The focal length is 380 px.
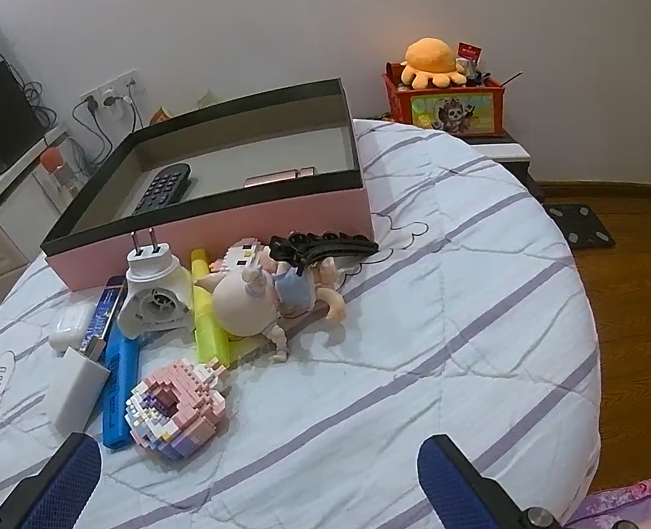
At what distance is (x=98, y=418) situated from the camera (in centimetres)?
19.5

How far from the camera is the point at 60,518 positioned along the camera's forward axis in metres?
0.060

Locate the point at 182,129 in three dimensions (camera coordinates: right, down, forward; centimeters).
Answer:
(-17.0, -17.7, 43.6)

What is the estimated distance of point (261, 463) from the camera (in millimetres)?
163

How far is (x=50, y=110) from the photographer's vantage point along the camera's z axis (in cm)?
107.4

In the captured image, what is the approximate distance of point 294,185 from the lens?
242 mm

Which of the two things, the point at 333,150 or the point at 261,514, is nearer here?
the point at 261,514

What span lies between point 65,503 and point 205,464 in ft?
0.359

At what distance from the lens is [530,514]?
0.064 meters

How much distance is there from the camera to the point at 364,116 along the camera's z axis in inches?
48.28

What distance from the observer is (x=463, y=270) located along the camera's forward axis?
0.234 meters

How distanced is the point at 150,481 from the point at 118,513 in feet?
0.088

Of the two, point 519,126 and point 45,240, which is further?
point 519,126

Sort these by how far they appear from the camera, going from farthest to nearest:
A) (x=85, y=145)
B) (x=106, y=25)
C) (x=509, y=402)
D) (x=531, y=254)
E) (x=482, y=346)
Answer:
(x=85, y=145), (x=106, y=25), (x=531, y=254), (x=482, y=346), (x=509, y=402)

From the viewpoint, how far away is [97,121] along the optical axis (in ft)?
3.710

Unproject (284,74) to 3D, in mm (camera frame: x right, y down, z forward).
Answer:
(-105, -619, 1119)

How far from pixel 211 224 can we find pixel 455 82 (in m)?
0.949

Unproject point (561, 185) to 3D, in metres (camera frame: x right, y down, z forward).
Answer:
(1.010, -0.373, 1.368)

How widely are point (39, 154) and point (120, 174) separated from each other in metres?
0.969

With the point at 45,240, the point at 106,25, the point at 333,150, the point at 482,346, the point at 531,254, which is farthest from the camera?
the point at 106,25

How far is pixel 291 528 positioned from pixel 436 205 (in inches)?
9.51

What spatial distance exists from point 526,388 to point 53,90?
1.544 metres
